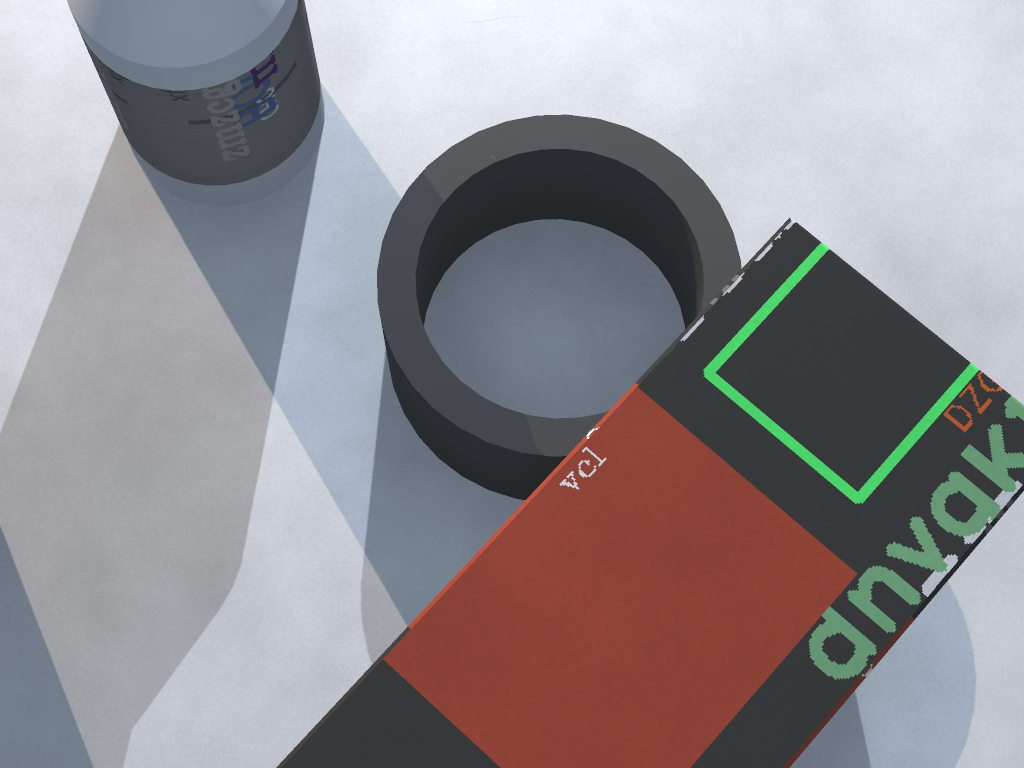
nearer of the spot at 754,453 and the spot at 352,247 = the spot at 754,453
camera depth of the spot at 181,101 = 47.4 cm
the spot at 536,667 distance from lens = 29.3 cm
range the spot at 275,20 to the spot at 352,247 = 9.0 cm
